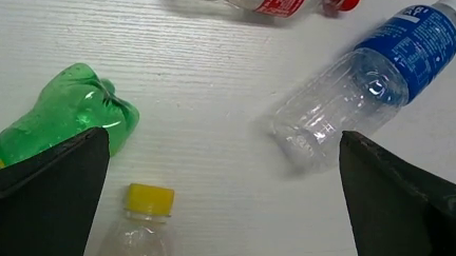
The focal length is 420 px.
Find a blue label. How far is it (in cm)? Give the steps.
Position in the image: (419, 39)
Edge pixels: (389, 20), (439, 72)
Size in the image = √((439 − 389)² + (72 − 20)²) = 72 px
Real size ≈ 5.8 cm
Depth = focal length × real size ÷ size in the image = 420 × 5.8 ÷ 72 = 33.8 cm
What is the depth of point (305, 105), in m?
0.358
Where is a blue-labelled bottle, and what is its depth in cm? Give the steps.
Position in the image: (379, 77)
Edge pixels: (354, 49), (401, 108)
Size in the image = √((401 − 354)² + (108 − 49)²) = 75 px
Real size ≈ 6.2 cm
Depth = focal length × real size ÷ size in the image = 420 × 6.2 ÷ 75 = 34.7 cm
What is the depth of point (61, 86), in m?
0.253
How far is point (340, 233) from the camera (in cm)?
36.2
